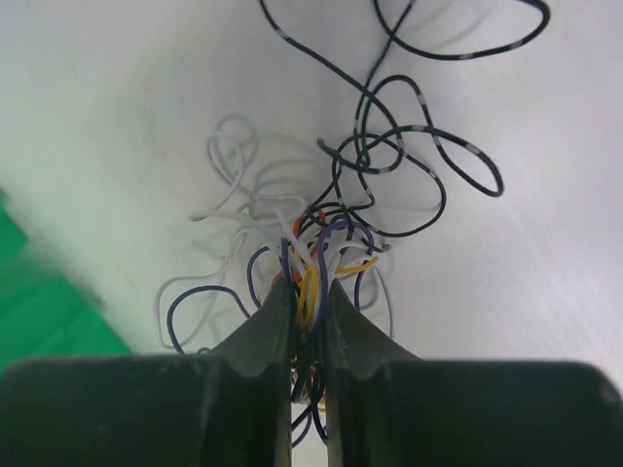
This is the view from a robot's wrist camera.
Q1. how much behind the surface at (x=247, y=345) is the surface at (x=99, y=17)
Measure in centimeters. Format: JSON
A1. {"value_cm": 5}

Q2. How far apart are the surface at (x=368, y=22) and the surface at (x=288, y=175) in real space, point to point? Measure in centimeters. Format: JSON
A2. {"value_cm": 6}

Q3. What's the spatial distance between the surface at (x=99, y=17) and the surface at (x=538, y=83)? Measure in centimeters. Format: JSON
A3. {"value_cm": 14}

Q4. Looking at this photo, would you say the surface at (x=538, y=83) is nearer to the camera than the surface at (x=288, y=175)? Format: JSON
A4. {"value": true}

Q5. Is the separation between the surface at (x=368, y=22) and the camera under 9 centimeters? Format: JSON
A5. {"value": false}

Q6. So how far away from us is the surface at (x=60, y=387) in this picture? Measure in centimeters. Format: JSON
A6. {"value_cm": 3}

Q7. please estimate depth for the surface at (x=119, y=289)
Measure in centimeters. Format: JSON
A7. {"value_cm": 19}

